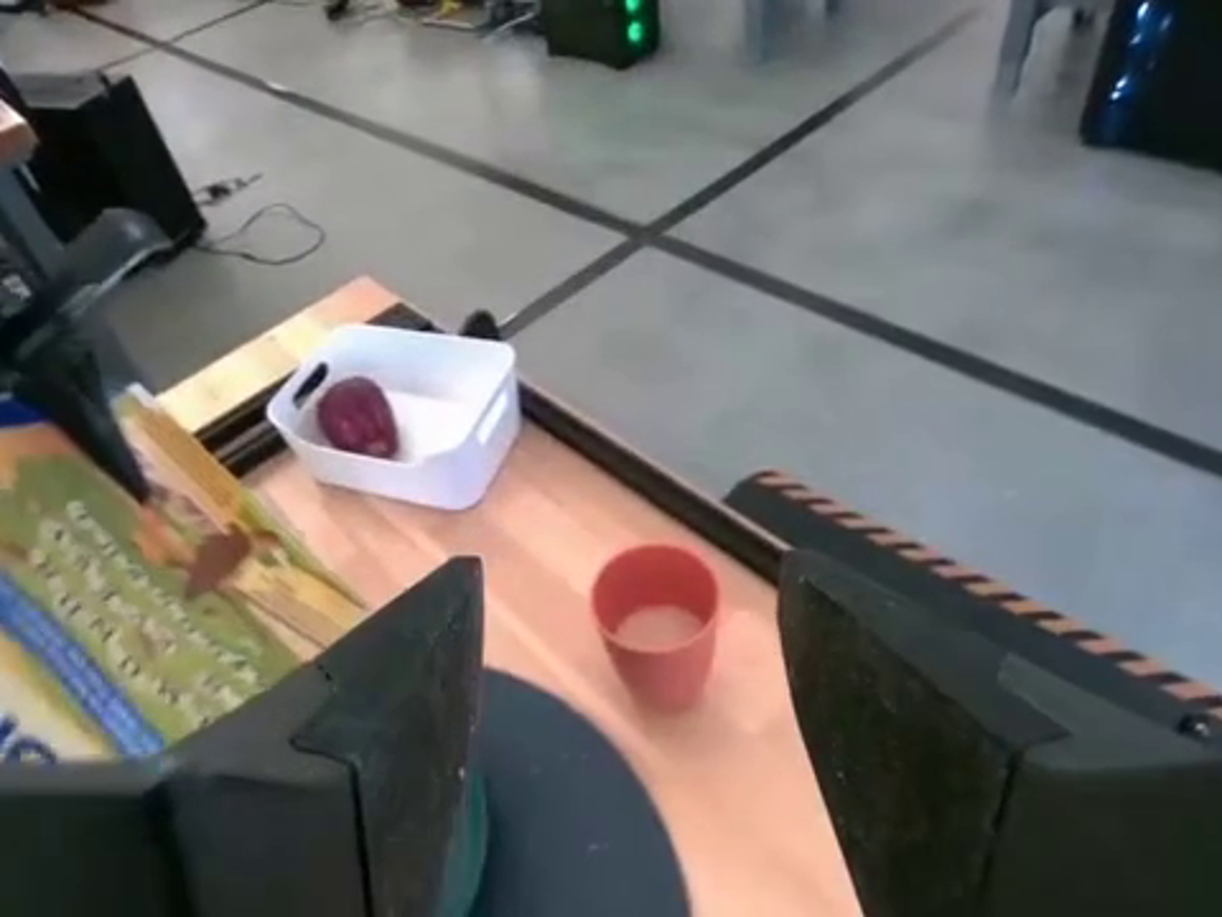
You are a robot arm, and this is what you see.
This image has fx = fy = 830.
How far back from the lens is the red fruit?
(A) 458 millimetres (B) 733 millimetres
B
Let's figure out how wide the red fruit is.
(A) 69 millimetres (B) 40 millimetres (C) 120 millimetres
A
